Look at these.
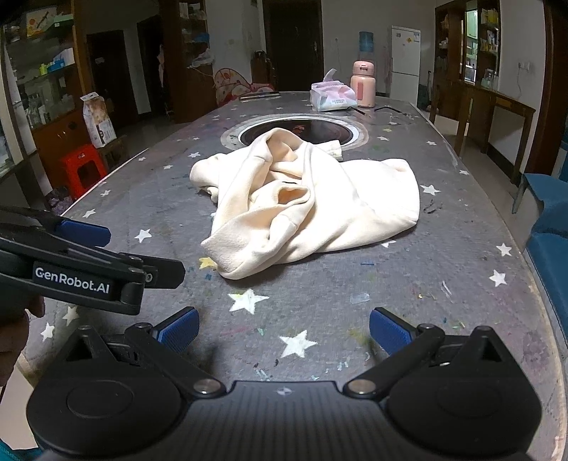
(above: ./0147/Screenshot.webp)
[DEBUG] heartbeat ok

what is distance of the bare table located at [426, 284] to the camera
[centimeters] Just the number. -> 20.5
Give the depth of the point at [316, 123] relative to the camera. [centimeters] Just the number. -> 58.7
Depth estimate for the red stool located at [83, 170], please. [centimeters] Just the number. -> 150.7
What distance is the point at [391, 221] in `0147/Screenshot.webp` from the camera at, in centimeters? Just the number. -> 23.9
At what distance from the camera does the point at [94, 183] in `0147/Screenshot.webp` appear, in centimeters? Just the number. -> 153.7
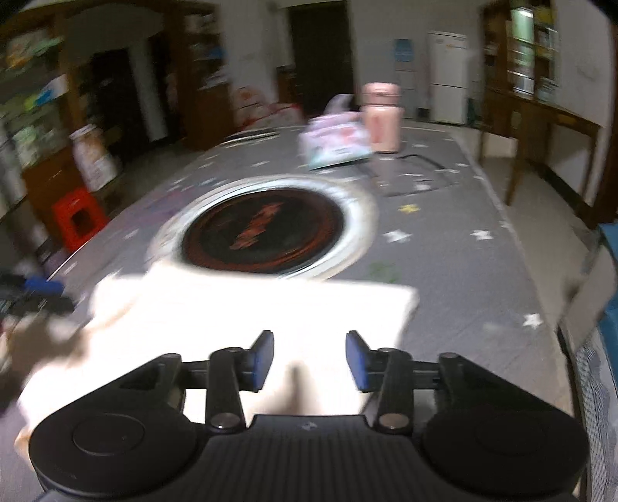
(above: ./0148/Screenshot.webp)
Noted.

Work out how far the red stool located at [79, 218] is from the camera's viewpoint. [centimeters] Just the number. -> 146.3
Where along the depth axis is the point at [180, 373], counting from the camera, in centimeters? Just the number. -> 8.1
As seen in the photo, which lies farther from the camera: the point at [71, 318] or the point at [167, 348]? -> point at [71, 318]
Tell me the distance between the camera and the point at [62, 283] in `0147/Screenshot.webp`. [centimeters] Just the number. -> 7.7
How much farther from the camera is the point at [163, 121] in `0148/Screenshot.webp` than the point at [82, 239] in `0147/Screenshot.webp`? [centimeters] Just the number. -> 363.8
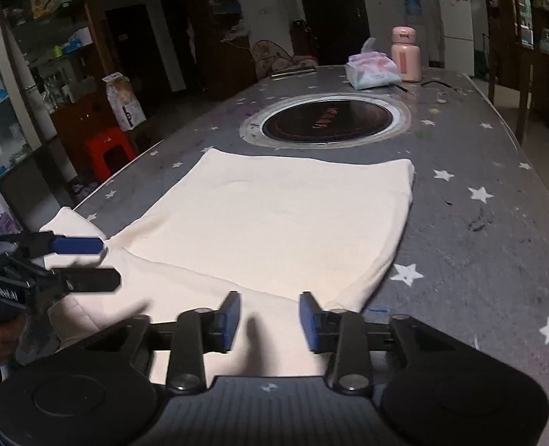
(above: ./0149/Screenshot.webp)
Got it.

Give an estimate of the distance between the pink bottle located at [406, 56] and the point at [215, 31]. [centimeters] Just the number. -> 354.1
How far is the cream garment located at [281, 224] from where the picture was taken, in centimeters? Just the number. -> 26.4
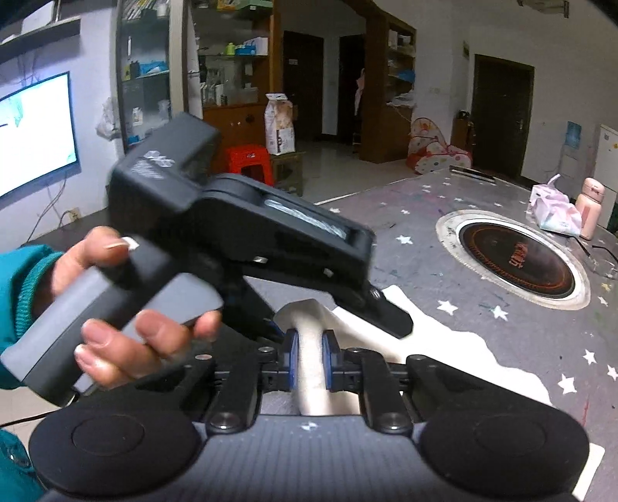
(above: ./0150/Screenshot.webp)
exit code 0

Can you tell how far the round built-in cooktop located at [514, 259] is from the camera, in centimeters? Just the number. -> 38.3
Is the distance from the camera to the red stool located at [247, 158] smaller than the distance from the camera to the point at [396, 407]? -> no
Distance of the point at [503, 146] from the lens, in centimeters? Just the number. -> 348.2
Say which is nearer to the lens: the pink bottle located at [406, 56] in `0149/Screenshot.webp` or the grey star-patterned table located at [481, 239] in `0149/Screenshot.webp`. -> grey star-patterned table
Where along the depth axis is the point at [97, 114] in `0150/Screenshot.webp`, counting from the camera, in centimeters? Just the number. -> 121.7
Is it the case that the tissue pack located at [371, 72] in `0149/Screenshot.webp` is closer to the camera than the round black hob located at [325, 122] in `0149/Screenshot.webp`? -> no
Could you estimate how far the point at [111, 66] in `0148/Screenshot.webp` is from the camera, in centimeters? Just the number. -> 287.0
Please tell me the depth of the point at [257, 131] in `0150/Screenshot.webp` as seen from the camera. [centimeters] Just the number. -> 209.1
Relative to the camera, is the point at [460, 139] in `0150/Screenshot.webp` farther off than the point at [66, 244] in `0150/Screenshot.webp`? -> yes
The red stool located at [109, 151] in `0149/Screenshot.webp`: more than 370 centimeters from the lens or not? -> no
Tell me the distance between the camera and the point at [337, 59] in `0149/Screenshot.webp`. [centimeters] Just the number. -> 412.5
